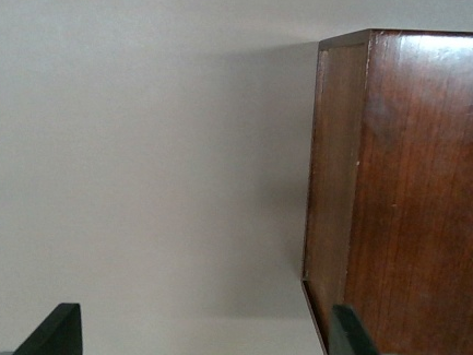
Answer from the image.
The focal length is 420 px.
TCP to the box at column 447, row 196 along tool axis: 218 mm.
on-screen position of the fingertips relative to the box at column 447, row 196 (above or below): Below.
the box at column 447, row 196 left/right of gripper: Right.
